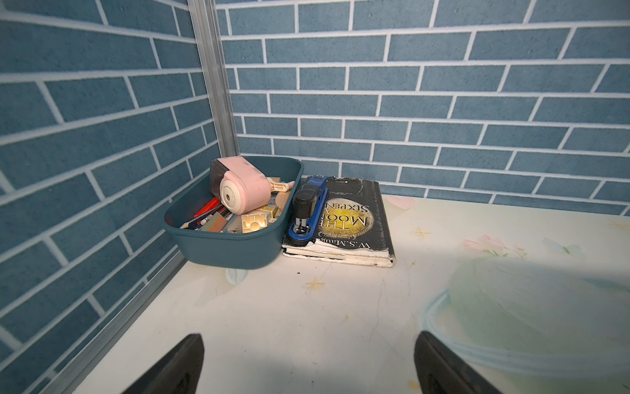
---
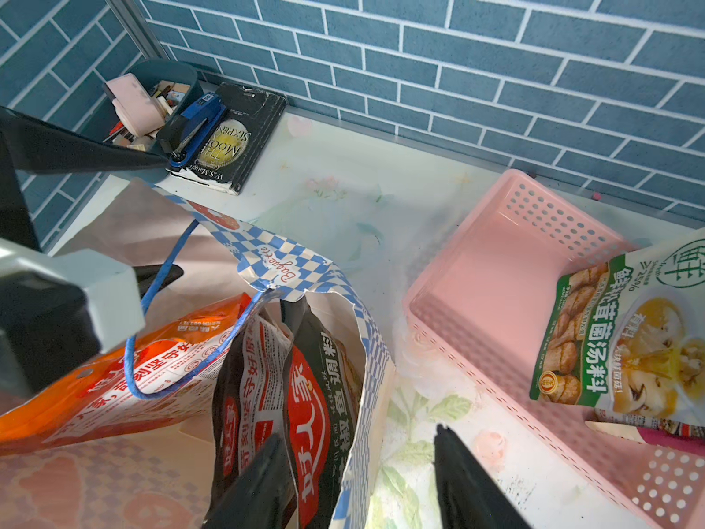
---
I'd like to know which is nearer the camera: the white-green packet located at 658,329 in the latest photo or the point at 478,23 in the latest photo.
The white-green packet located at 658,329 in the latest photo.
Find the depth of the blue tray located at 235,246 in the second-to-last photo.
Approximately 25.6 cm.
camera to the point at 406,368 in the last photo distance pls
Approximately 41.8 cm.
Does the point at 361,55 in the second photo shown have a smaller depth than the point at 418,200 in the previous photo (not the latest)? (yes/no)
No.
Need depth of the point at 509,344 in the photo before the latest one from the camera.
Approximately 20.9 cm.
